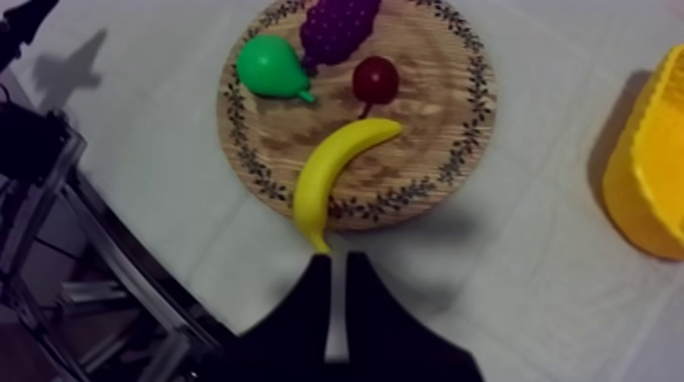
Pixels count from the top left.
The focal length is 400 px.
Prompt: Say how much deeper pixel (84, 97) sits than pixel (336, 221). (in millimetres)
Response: 81

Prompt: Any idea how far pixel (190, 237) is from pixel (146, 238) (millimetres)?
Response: 63

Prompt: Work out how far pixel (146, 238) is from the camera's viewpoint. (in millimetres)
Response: 412

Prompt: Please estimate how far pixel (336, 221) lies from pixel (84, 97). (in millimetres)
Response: 413

